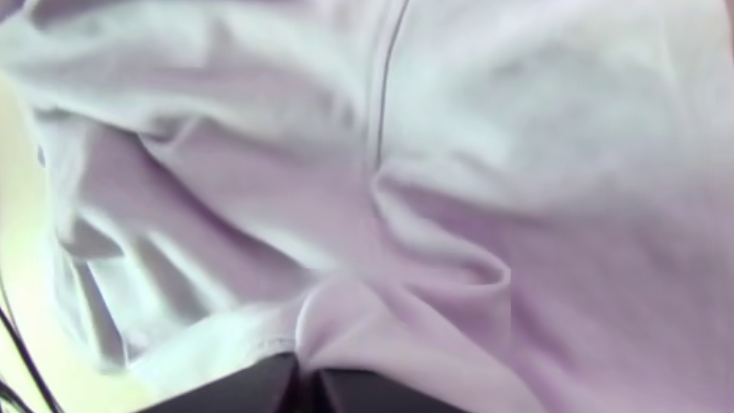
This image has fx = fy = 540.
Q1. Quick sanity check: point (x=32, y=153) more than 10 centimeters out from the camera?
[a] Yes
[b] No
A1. a

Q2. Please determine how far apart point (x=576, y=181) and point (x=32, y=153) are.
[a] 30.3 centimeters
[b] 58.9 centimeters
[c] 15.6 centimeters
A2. a

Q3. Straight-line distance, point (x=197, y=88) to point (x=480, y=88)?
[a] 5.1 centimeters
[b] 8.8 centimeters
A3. b

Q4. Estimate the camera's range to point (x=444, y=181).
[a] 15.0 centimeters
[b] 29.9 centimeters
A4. a

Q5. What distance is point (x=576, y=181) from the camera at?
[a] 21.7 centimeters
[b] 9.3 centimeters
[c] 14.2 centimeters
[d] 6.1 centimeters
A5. c

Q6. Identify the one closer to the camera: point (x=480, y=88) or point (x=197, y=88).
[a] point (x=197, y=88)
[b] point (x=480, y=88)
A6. b

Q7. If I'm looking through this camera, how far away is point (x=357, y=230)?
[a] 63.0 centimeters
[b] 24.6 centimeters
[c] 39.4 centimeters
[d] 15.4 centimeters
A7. d

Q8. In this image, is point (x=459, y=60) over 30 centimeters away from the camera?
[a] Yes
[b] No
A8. b

